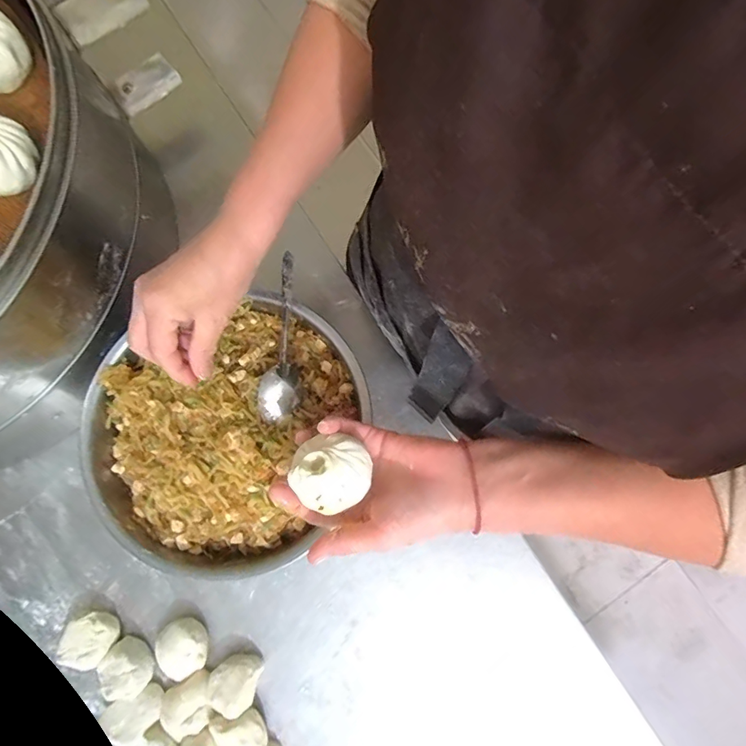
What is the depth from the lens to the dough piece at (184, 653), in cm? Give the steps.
Edges: (181, 617), (181, 681)
True size parallel to the image plane ≈ 6.2 cm
Size in the image = 681 - 617 = 64 px
Focal length ≈ 450 px
Distance from the camera = focal length × true size / size in the image = 450 × 6.2 / 64 = 43.6 cm
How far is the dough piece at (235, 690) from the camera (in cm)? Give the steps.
Edges: (235, 653), (235, 719)
True size parallel to the image plane ≈ 6.3 cm
Size in the image = 719 - 653 = 66 px
Distance from the camera = focal length × true size / size in the image = 450 × 6.3 / 66 = 43.0 cm
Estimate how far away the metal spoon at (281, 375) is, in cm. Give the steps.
Edges: (283, 254), (283, 420)
True size parallel to the image plane ≈ 15.9 cm
Size in the image = 420 - 254 = 166 px
Distance from the camera = focal length × true size / size in the image = 450 × 15.9 / 166 = 43.1 cm
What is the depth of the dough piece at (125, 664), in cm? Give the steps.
Edges: (126, 635), (126, 700)
True size parallel to the image plane ≈ 6.3 cm
Size in the image = 700 - 635 = 65 px
Distance from the camera = focal length × true size / size in the image = 450 × 6.3 / 65 = 43.6 cm
